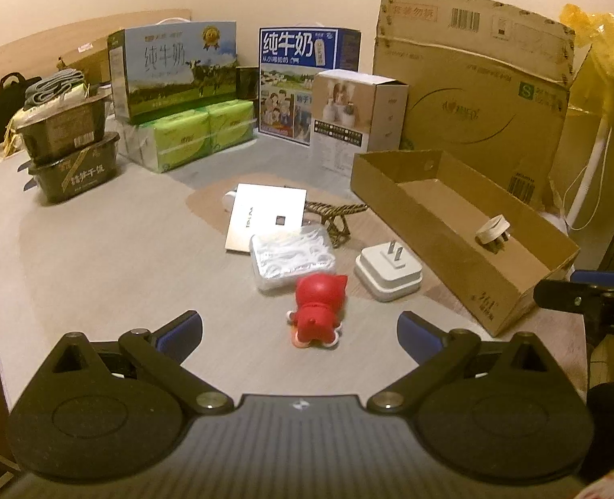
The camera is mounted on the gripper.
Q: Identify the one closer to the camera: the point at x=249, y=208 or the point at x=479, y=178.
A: point at x=249, y=208
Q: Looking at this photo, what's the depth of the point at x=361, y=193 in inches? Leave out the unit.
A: 18.5
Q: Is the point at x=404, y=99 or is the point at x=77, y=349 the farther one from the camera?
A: point at x=404, y=99
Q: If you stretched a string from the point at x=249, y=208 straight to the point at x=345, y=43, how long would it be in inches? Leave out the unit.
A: 16.3
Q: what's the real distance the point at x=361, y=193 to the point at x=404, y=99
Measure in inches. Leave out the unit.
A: 8.9
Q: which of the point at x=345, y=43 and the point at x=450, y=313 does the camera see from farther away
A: point at x=345, y=43
